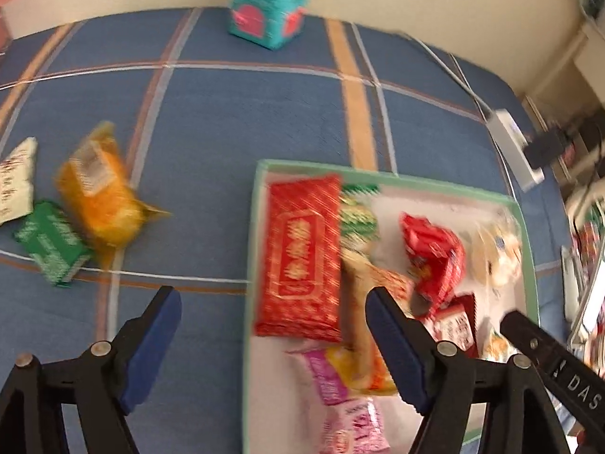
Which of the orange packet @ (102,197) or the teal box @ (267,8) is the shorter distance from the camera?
Pretty sure it's the orange packet.
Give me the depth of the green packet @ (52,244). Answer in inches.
Close to 6.7in.
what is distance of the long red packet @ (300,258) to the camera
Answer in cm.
Looks like 19.0cm.
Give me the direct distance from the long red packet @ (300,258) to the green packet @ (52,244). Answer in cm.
I'd say 18.4cm.
